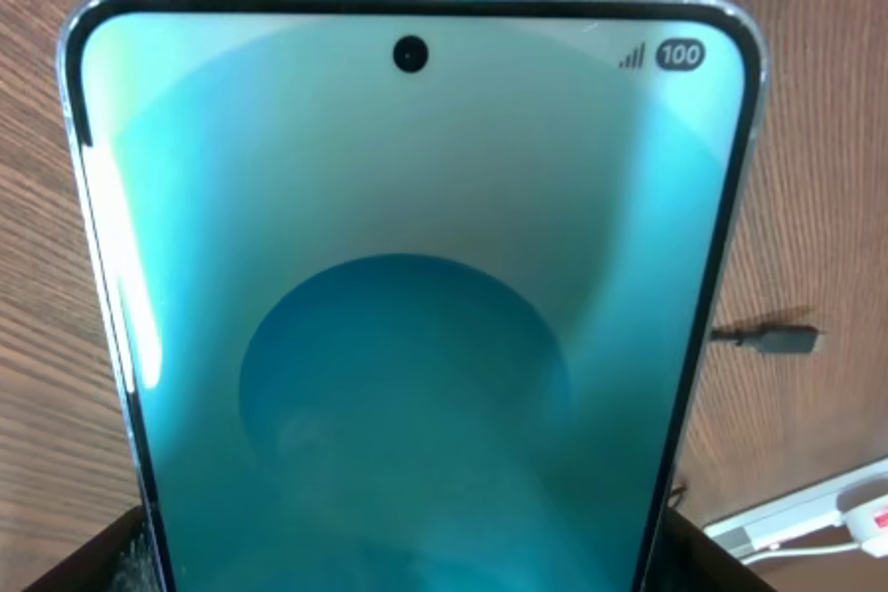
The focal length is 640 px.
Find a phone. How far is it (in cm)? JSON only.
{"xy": [410, 177], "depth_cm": 6.8}
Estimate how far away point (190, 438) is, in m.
0.081
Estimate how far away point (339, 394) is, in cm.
7.9
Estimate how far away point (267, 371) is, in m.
0.078
